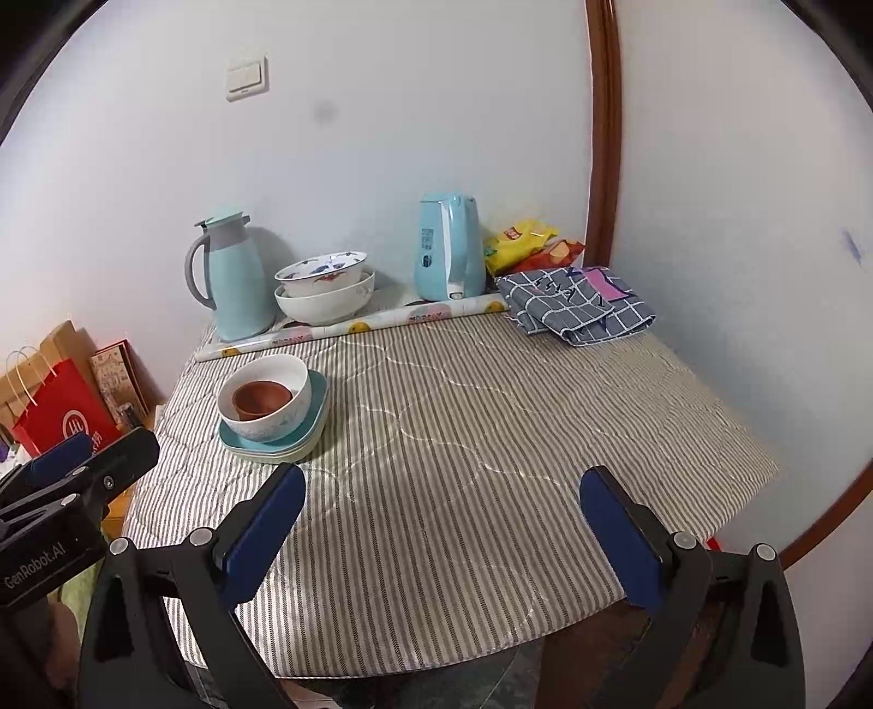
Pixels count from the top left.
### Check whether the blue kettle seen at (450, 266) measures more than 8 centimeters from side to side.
Yes

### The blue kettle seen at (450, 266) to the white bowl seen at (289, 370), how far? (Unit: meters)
0.315 meters

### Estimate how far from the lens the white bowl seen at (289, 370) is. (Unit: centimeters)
39.0 centimeters

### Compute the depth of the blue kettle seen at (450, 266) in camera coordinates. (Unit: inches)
21.7 inches

